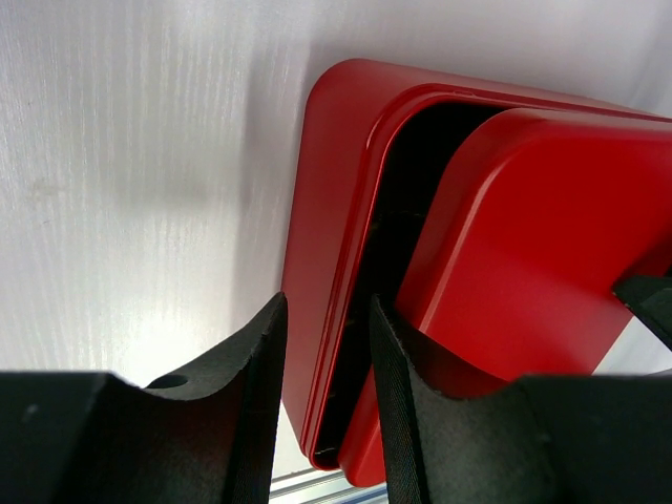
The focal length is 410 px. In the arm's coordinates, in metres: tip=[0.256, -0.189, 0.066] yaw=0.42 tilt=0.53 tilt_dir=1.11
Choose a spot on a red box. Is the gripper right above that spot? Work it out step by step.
Red box: at (316, 252)
Spot straight below the gripper: (322, 297)
Gap right in the picture ≈ 0.004 m
Gap up in the picture ≈ 0.010 m
Picture right, in the arm's axes = (cos(yaw), sin(yaw)) = (cos(0.42), sin(0.42)) = (0.913, 0.408)
Picture up, in the arm's axes = (-sin(yaw), cos(yaw)) = (-0.408, 0.913)
Move = gap right * picture right + gap up * picture up = 0.004 * (0.913, 0.408) + 0.010 * (-0.408, 0.913) = (0.000, 0.011) m
Target = tip + move = (0.256, -0.189) + (0.000, 0.011) = (0.256, -0.178) m
Length of the move = sqrt(0.000^2 + 0.011^2) = 0.011 m
Lined up (within 0.02 m)? 0.011 < 0.02, so yes
